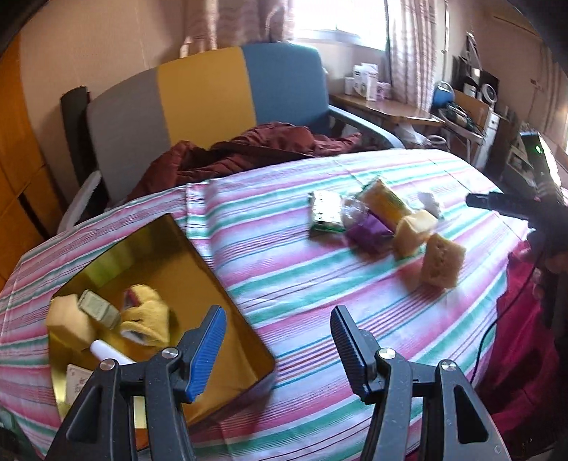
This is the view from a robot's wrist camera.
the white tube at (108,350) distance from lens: 14.7 cm
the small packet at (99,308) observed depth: 21.6 cm
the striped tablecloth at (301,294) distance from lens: 26.5 cm
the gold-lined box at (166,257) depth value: 31.6 cm
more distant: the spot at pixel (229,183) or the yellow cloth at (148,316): the spot at pixel (229,183)
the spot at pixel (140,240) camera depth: 30.0 cm
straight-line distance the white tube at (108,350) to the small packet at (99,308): 10.5 cm
